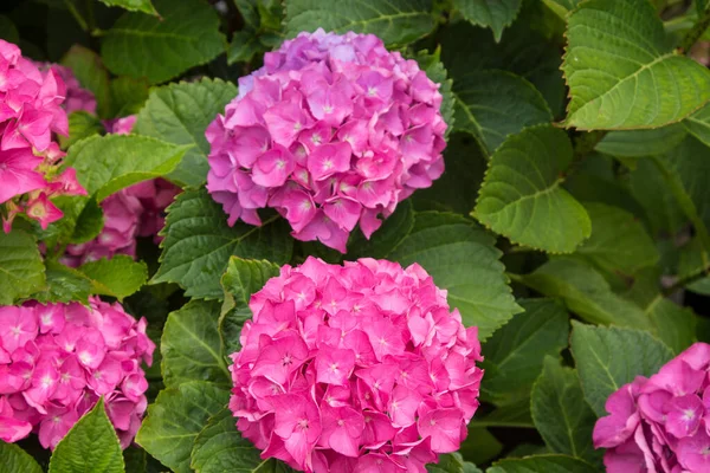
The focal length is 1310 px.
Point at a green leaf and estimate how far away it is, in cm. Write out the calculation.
Location: (213, 244)
Opposite edges: (162, 251), (290, 237)
Apparent size = √((290 − 162)² + (251 − 237)²) = 129 px
Physical size ≈ 8.5 cm
Distance = focal length × physical size ÷ apparent size = 1310 × 8.5 ÷ 129 = 86.3 cm
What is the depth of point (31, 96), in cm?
77.4
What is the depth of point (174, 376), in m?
0.83
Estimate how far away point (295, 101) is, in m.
0.83
